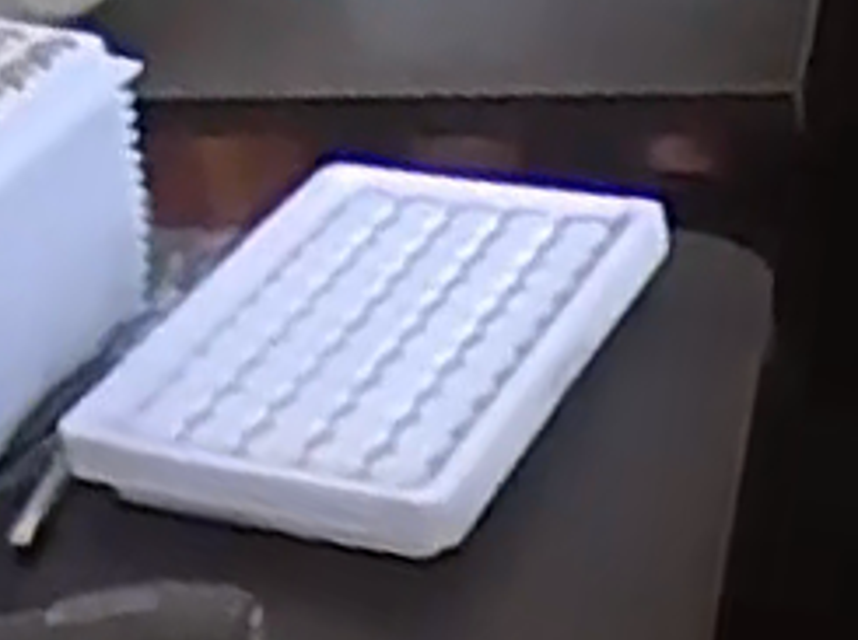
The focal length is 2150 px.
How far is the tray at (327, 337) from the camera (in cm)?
50.5
